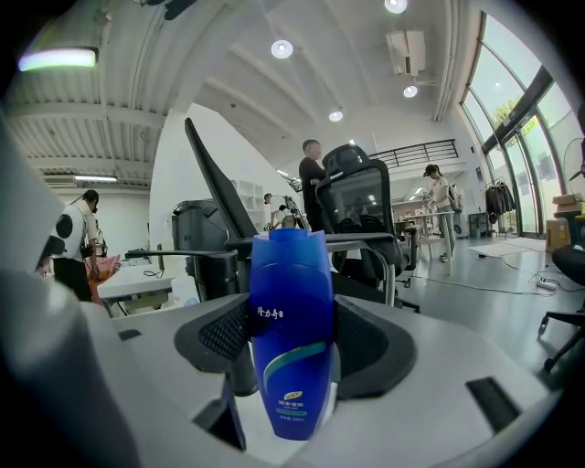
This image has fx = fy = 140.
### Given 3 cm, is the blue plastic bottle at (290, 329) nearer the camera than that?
no

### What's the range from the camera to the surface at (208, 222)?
Approximately 110.9 cm.

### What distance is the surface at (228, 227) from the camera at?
Roughly 24.8 cm from the viewpoint.

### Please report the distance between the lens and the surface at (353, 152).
I'd say 69.0 cm.

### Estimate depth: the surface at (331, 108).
The surface at (331, 108) sits about 475.0 cm away.

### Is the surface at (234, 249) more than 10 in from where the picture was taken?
no

